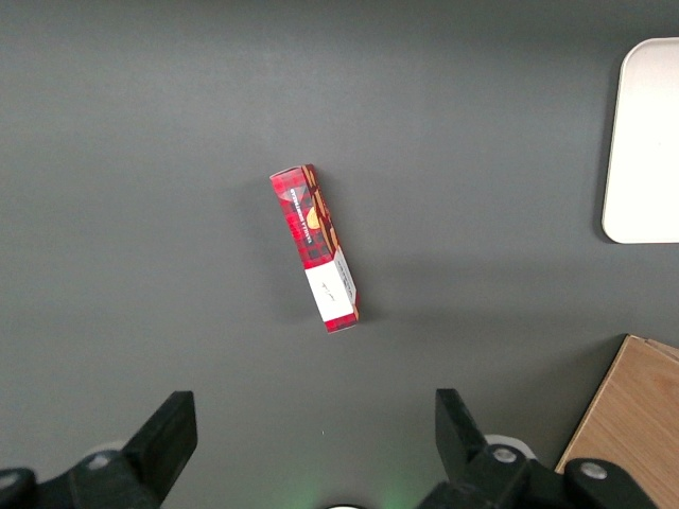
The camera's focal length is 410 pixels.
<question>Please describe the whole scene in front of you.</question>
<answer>A slim red and white box with a plaid pattern lies on a grey surface. A white object with rounded corners is cut off at the right edge, and a wooden object sits below it in the lower right corner. Two black gripper parts reach in from the bottom of the view.</answer>
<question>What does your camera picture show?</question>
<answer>It shows a grey surface with a red plaid and white box on it, a white rounded-corner item and a wooden item at the right, and black gripper parts at the bottom.</answer>
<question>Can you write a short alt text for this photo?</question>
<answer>A small red and white box lies on a plain grey surface between a robot's dark gripper fingers and other partly visible items.</answer>
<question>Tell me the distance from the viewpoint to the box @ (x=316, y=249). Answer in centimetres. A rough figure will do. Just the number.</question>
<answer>51</answer>
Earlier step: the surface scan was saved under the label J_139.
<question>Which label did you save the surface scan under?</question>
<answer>J_139</answer>
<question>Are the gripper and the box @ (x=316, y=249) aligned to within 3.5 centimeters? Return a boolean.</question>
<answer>True</answer>
